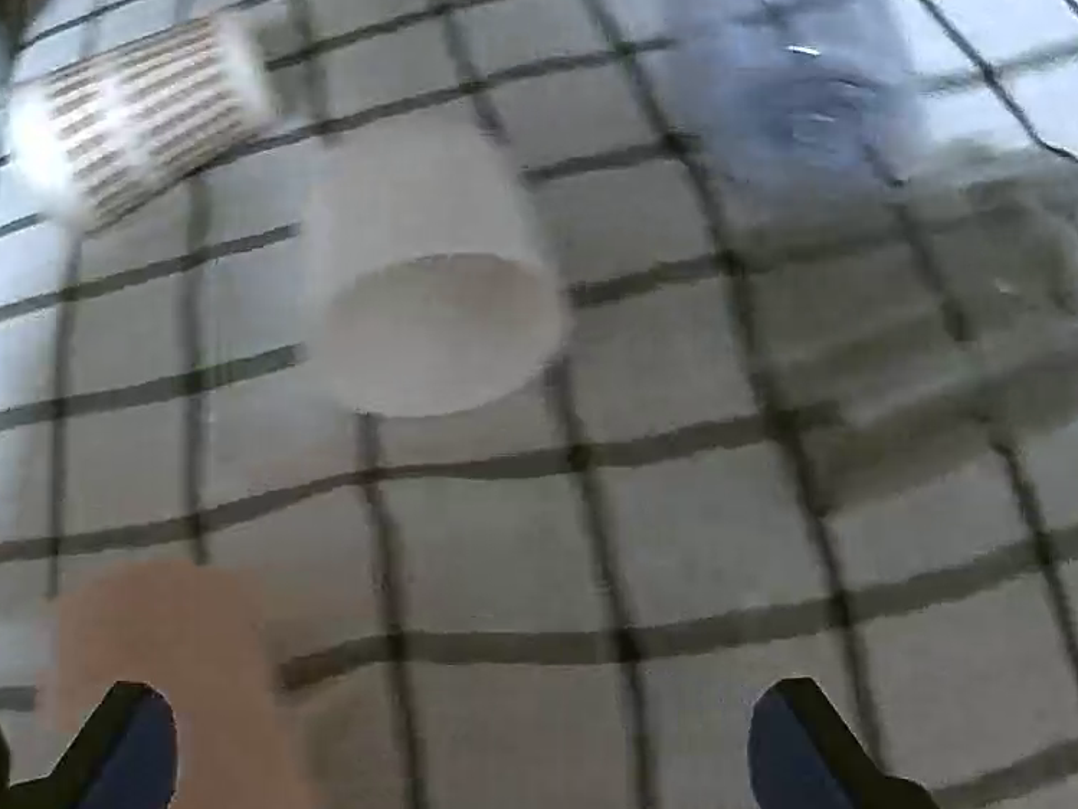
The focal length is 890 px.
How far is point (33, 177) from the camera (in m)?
0.29
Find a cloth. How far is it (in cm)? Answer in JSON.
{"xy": [459, 612], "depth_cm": 23.0}
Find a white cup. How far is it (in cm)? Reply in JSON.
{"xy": [435, 288], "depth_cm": 21.0}
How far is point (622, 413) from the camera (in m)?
0.24
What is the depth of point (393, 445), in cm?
25.6
